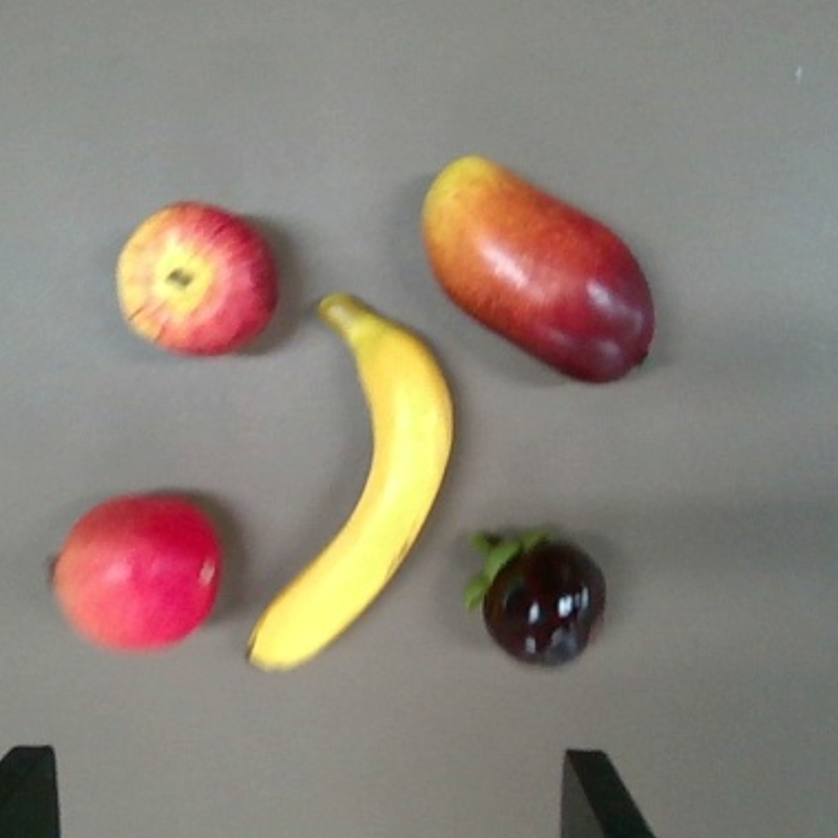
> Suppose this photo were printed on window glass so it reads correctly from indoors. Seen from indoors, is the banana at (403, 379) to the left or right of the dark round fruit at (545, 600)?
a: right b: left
b: left
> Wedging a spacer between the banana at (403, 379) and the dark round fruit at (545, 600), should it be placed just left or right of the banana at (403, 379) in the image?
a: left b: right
b: right
